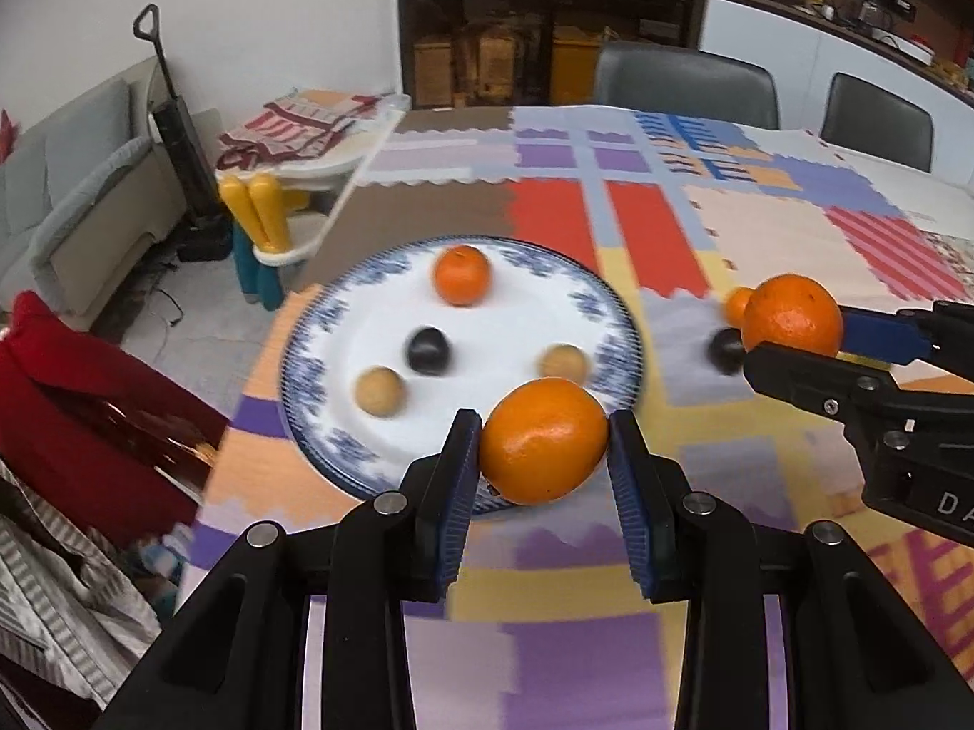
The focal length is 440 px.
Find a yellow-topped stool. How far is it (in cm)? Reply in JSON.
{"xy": [257, 204], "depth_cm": 97.2}
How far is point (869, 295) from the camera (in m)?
0.338
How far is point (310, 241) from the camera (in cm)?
113.9
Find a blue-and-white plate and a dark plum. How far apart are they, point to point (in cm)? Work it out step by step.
Blue-and-white plate: at (314, 340), depth: about 25.3 cm
Dark plum: at (428, 351), depth: about 23.9 cm
Gap across the image: about 8.2 cm
Depth gap = 25.3 - 23.9 = 1.4 cm
Straight-line distance = sqrt(gap across the image^2 + depth gap^2) = sqrt(8.2^2 + 1.4^2) = 8.3 cm
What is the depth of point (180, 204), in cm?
144.9
